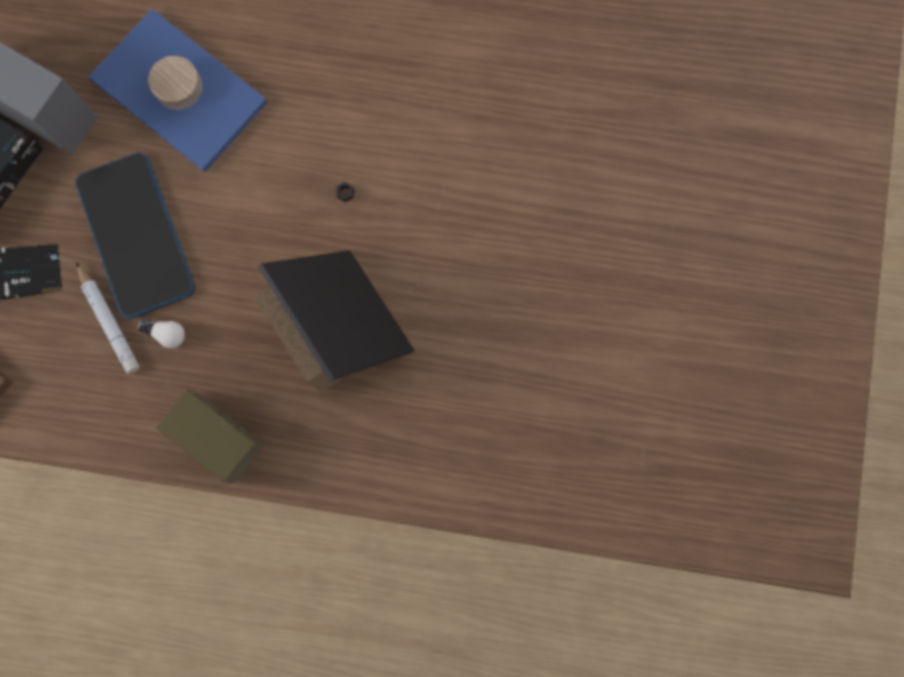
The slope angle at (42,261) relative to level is 15°.
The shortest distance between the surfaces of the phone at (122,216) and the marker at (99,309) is 0.3 in.
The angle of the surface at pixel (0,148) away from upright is 90°.
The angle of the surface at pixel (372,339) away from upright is 34°.
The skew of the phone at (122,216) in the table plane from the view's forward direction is 20°.
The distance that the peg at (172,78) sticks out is 0.8 in.
